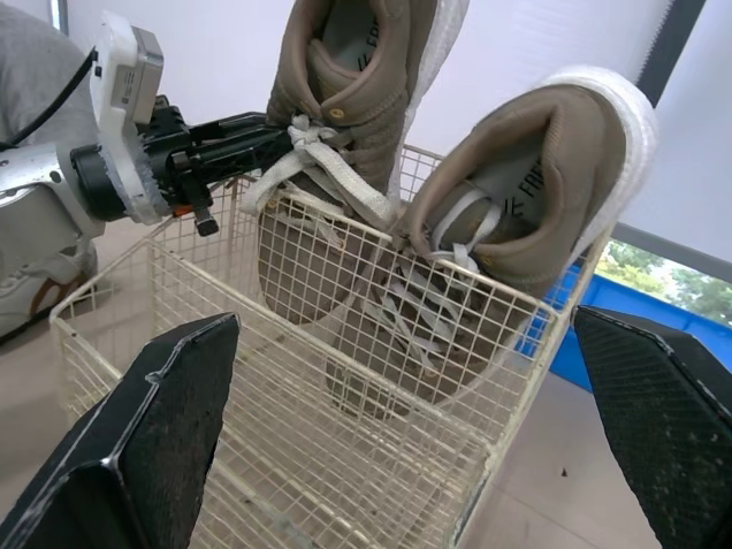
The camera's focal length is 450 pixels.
**Question:** Can you tell how far the spot at 414,243 is from the camera in inches?
**Answer:** The distance from the camera to the spot at 414,243 is 9 inches.

**Question:** Estimate the distance from the camera to the spot at 143,334. Answer in inches.
**Answer:** The spot at 143,334 appears at a camera distance of 16 inches.

**Question:** Looking at this photo, is the spot at 448,265 farther from the camera than the spot at 292,210? Answer yes or no.
**Answer:** no

**Question:** How far off is the spot at 56,239 from whoever took this picture in inches?
**Answer:** Along the camera's viewing axis, the spot at 56,239 is 10 inches out.

